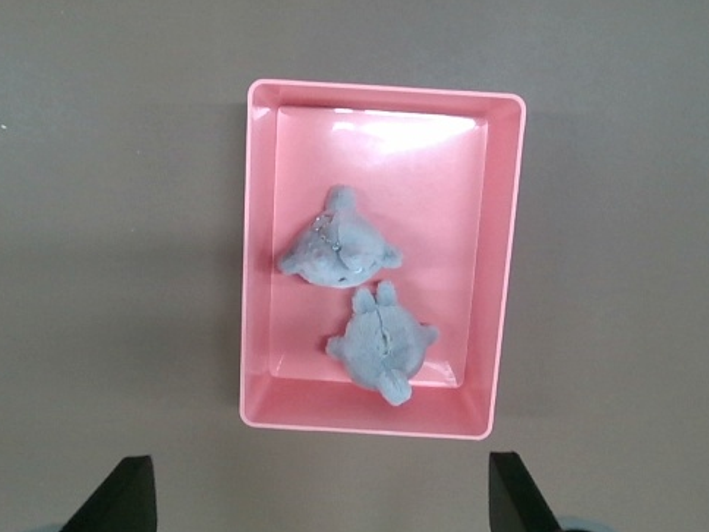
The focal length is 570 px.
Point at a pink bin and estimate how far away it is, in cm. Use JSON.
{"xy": [429, 159], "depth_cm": 59.2}
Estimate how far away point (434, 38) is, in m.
0.571
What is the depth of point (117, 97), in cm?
58.5
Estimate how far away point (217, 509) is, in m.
0.666
